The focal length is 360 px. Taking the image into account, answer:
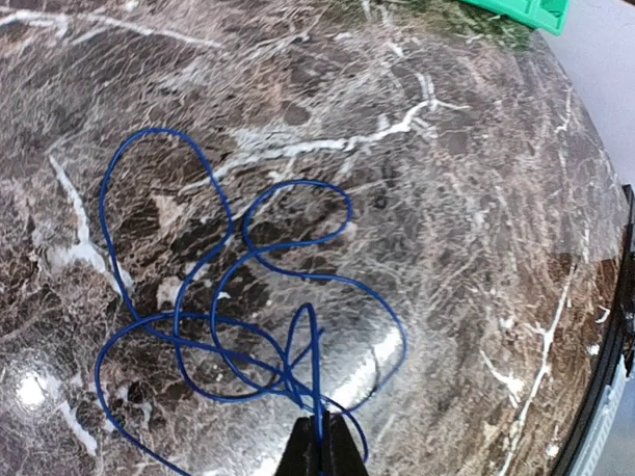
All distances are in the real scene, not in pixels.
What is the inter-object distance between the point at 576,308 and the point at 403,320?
0.235 meters

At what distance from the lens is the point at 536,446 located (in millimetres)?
229

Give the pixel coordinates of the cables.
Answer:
(222, 292)

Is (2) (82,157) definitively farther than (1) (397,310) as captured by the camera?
No

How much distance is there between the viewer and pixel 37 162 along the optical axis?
121mm

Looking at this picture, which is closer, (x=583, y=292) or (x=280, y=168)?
(x=280, y=168)

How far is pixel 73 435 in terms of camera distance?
107 millimetres

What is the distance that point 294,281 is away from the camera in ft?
0.541

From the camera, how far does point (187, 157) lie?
153mm

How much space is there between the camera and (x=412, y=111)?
0.739ft

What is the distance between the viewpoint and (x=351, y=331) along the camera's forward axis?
17.3 centimetres

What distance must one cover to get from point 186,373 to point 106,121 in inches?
4.66

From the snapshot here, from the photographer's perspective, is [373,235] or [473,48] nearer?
[373,235]

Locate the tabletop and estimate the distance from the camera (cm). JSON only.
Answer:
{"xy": [487, 199], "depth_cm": 24.4}

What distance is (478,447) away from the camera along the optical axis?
198mm

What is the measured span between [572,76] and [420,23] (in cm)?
43.6

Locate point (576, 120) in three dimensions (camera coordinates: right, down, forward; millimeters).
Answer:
(365, -167, 393)

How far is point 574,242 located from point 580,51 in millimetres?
396

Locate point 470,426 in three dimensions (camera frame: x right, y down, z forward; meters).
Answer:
(0.101, 0.124, 0.197)
